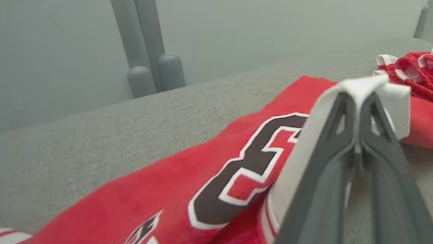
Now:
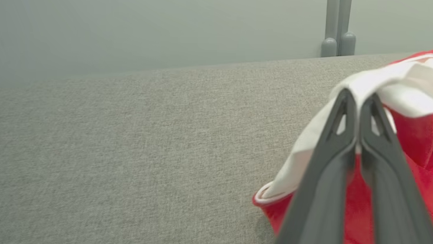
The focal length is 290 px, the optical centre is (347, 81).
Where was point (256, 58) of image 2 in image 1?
[27, 113]
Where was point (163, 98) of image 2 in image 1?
out of view
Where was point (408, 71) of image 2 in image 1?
moved
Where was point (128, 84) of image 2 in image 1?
out of view
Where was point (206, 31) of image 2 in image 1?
out of view
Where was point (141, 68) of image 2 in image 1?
out of view
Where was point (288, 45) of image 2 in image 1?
[75, 86]
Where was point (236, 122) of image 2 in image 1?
out of view
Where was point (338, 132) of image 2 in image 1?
on the gripper
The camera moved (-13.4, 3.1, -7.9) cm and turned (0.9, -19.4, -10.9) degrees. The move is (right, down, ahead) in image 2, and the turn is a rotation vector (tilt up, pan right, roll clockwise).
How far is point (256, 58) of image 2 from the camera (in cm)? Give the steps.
Match in image 1: (27, 113)
Lens distortion: too large to triangulate
Estimated depth ≈ 66.8 cm
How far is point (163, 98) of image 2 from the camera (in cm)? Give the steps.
Match in image 1: out of view, so can't triangulate
Estimated depth ≈ 28.0 cm
